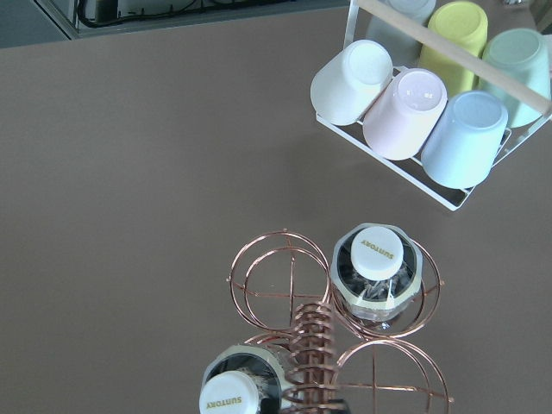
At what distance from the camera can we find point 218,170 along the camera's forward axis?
0.568 meters

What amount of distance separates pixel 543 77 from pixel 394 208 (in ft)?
0.716

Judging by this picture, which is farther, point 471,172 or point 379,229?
point 471,172

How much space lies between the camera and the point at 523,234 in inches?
20.04

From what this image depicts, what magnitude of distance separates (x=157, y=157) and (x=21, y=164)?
0.209 metres

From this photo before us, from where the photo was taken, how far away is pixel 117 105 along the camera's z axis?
1.987 ft

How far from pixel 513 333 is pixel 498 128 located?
0.839ft

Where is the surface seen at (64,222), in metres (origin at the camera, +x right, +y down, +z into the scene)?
(-0.303, 0.018, 0.572)

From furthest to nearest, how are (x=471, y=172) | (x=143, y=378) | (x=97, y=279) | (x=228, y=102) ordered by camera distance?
(x=228, y=102) → (x=97, y=279) → (x=143, y=378) → (x=471, y=172)

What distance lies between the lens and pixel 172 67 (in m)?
0.612

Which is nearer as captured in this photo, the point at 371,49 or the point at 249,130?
the point at 371,49

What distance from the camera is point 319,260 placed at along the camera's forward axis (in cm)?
50.9

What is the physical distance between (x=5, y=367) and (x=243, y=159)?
1.395 feet

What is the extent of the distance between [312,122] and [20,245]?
1.481 feet

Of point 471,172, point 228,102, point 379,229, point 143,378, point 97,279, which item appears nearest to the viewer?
point 379,229

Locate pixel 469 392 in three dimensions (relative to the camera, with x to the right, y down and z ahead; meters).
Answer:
(0.229, 0.218, 0.474)

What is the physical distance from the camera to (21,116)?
0.617 meters

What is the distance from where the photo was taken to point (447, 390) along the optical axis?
47.4 cm

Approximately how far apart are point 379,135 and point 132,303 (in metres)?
0.382

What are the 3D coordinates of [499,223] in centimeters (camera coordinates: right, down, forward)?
(28.7, 1.9, 51.5)

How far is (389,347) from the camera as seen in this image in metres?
0.495

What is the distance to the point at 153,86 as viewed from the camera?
60.7 cm

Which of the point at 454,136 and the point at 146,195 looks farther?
the point at 146,195
